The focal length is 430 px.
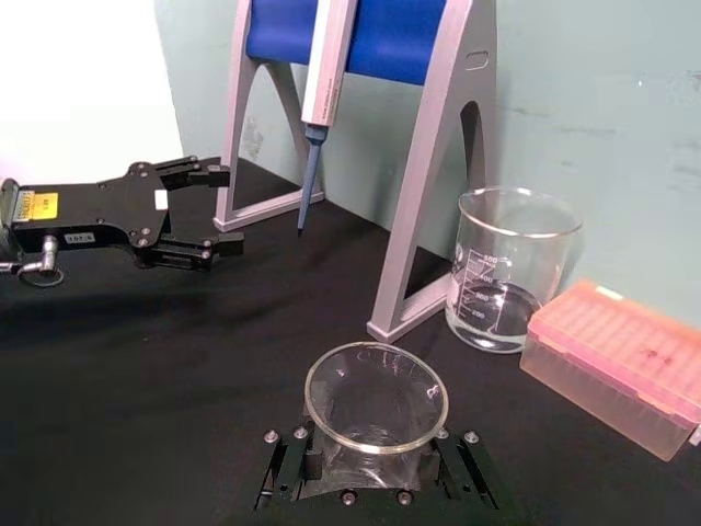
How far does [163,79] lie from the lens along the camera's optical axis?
3.138 feet

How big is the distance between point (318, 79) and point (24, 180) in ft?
2.717

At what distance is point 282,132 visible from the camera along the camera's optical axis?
0.684 m

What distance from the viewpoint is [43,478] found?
26.5 cm

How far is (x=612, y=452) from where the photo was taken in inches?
11.34

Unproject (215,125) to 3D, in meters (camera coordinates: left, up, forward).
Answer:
(0.265, 0.276, 0.860)

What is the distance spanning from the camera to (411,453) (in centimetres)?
13.6

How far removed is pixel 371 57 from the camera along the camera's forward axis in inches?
13.64

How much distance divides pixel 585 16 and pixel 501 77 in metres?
0.078

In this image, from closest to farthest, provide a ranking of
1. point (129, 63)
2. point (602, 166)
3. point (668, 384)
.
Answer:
point (668, 384)
point (602, 166)
point (129, 63)

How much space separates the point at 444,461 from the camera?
13.5 centimetres

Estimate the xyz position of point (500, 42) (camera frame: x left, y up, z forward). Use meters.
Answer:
(-0.132, 0.191, 0.370)

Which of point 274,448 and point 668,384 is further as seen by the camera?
point 668,384

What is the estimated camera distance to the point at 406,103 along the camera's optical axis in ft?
1.558

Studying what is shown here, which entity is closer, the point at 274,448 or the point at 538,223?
the point at 274,448

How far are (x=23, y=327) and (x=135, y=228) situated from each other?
18.8 centimetres

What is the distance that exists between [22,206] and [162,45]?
779mm

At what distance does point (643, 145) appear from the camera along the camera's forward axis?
31.5cm

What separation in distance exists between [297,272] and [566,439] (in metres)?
0.292

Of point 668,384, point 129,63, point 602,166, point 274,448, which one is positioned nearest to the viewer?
point 274,448

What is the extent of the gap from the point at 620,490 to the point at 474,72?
0.292m

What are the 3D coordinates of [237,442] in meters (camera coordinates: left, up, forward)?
(0.074, -0.120, 0.289)

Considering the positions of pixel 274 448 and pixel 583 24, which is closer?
pixel 274 448
